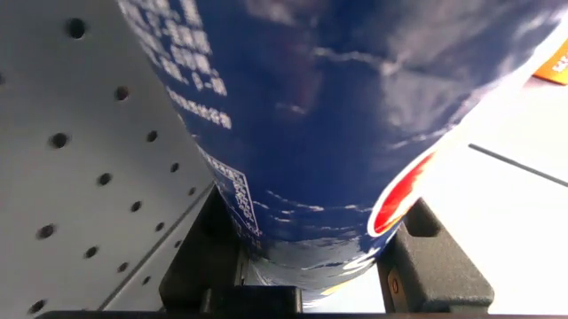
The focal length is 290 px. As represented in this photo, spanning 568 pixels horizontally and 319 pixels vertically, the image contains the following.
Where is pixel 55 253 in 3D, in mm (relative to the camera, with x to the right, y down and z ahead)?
(-83, 32, 106)

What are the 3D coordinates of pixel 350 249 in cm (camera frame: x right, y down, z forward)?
(1.6, 2.0, 7.1)

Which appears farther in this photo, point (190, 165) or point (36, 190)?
point (190, 165)

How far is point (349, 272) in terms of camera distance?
87 mm

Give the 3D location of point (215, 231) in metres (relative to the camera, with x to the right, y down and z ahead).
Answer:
(-0.020, 0.020, 0.086)

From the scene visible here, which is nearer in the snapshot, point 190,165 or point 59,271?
point 59,271

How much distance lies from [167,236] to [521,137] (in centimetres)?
29.3

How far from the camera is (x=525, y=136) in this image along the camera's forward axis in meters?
0.256

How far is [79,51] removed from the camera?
8.2cm

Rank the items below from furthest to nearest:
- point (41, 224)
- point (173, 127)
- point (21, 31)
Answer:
point (173, 127) > point (41, 224) > point (21, 31)

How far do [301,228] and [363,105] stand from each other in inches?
1.28

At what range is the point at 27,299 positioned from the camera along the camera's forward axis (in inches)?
4.12

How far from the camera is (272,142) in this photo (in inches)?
1.65

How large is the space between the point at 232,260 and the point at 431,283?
50 mm

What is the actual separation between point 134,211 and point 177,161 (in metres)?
0.028

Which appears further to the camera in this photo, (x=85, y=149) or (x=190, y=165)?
(x=190, y=165)

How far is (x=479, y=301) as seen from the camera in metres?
0.067

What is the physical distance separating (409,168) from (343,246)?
0.096ft

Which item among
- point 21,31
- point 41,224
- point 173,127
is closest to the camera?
point 21,31

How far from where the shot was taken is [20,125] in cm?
7.9

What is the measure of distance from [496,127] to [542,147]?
0.122ft

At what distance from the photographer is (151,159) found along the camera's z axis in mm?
124

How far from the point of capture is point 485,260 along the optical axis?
19.6cm
